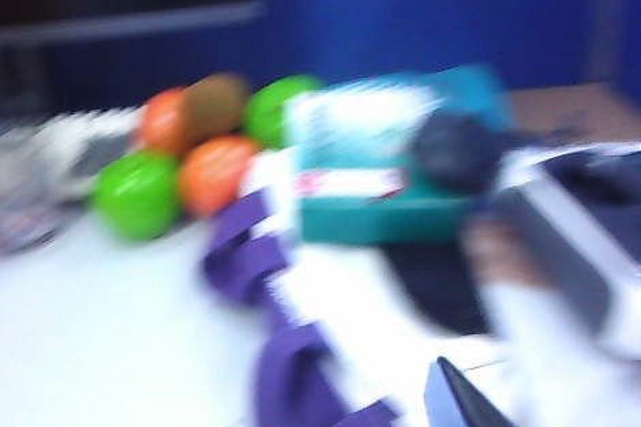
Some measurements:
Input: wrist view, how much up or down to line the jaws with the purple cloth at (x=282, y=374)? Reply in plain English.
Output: 196 mm down in the tool frame.
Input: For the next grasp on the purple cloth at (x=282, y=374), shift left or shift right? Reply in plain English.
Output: The purple cloth at (x=282, y=374)? right.
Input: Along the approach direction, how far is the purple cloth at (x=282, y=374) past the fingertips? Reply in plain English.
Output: Roughly 146 mm.
